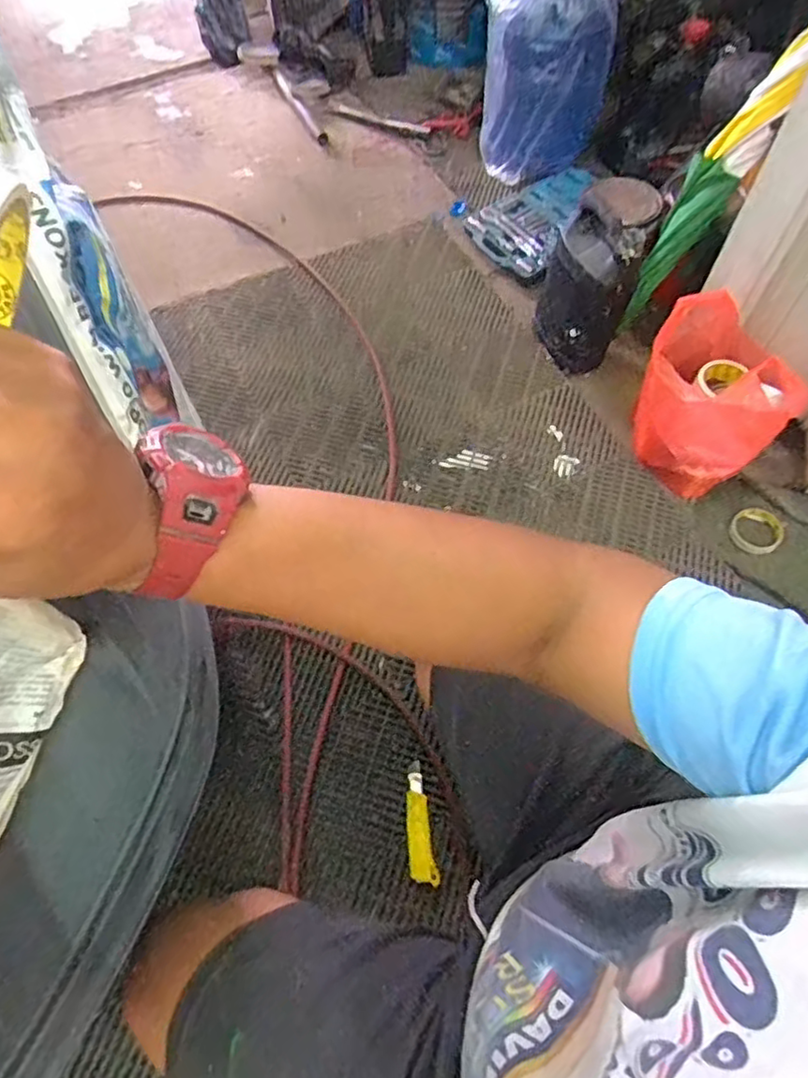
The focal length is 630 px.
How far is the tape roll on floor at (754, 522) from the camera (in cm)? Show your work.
Opposite edges: (727, 531), (785, 531)
Real size parallel to the image plane ≈ 10.7 cm
Size in the image = 785 - 727 = 58 px
Distance = focal length * real size / size in the image = 630 * 10.7 / 58 = 116.2 cm
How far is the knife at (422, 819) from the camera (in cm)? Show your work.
Opposite edges: (412, 763), (434, 888)
Real size parallel to the image plane ≈ 18.3 cm
Size in the image = sqrt((434 - 412)^2 + (888 - 763)^2) = 127 px
Distance = focal length * real size / size in the image = 630 * 18.3 / 127 = 90.8 cm
